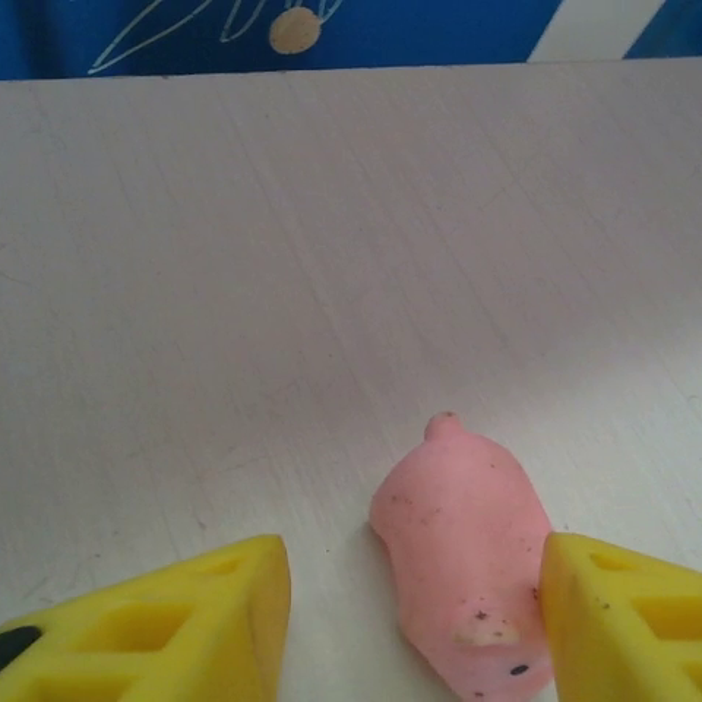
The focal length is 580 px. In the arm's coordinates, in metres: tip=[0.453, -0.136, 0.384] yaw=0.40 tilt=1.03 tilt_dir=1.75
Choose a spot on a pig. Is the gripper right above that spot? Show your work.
Pig: at (464, 578)
Spot straight below the gripper: (412, 565)
Offset right in the picture: about 0.006 m
Offset up in the picture: about -0.003 m
Picture right, in the arm's axes = (cos(yaw), sin(yaw)) = (cos(0.40), sin(0.40)) = (0.921, 0.389)
Picture up, in the arm's axes = (-sin(yaw), cos(yaw)) = (-0.389, 0.921)
Move = offset right * picture right + offset up * picture up = 0.006 * (0.921, 0.389) + (-0.003) * (-0.389, 0.921) = (0.007, 0.000) m
New position = tip + move = (0.453, -0.136) + (0.007, 0.000) = (0.460, -0.136) m
Length of the move = sqrt(0.007^2 + 0.000^2) = 0.007 m
Lined up (within 0.02 m)? 0.007 < 0.02, so yes
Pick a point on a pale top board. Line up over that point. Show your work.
Pale top board: at (376, 263)
Spot straight below the gripper: (412, 565)
Offset right in the picture: about -0.004 m
Offset up in the picture: about 0.075 m
Picture right, in the arm's axes = (cos(yaw), sin(yaw)) = (cos(0.40), sin(0.40)) = (0.921, 0.389)
Picture up, in the arm's axes = (-sin(yaw), cos(yaw)) = (-0.389, 0.921)
Move = offset right * picture right + offset up * picture up = -0.004 * (0.921, 0.389) + 0.075 * (-0.389, 0.921) = (-0.033, 0.068) m
New position = tip + move = (0.453, -0.136) + (-0.033, 0.068) = (0.420, -0.068) m
Length of the move = sqrt((-0.033)^2 + 0.068^2) = 0.076 m
Lined up already (within 0.02 m)? 0.076 >= 0.02, so no
